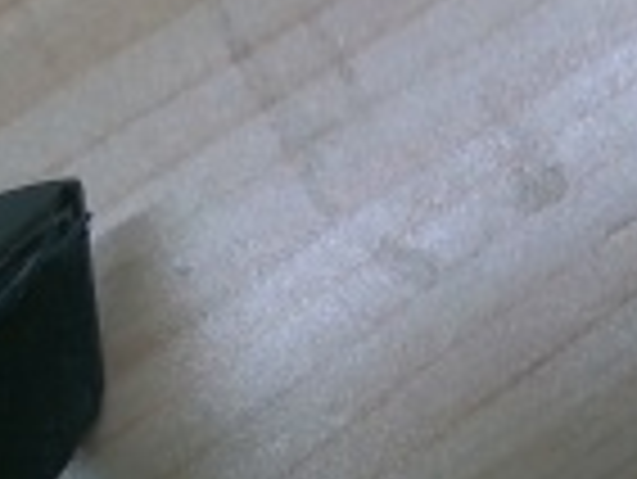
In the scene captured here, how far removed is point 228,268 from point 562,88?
0.041m

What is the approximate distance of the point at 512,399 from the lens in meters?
0.101

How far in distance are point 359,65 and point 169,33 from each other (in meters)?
0.022

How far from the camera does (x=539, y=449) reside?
10.0cm

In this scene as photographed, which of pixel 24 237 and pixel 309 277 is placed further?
pixel 309 277

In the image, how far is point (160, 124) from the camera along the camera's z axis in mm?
111

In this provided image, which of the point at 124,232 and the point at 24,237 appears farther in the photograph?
the point at 124,232

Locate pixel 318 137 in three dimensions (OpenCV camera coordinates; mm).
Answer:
(0, -11, 108)

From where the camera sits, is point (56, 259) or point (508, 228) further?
point (508, 228)

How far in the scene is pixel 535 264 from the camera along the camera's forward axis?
0.337 ft

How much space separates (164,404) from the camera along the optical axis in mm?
106

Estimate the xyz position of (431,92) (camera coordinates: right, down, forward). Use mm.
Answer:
(13, -16, 107)

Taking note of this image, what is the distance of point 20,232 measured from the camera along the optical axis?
80mm

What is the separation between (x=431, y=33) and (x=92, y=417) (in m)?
0.054

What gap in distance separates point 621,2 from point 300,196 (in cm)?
4.2

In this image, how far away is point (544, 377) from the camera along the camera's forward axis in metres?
0.101

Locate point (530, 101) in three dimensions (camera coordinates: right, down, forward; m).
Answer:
(0.023, -0.015, 0.105)

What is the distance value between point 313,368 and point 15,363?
1.36 inches

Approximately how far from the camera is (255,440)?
0.340 ft

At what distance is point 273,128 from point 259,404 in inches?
1.16

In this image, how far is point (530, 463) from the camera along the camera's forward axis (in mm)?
99
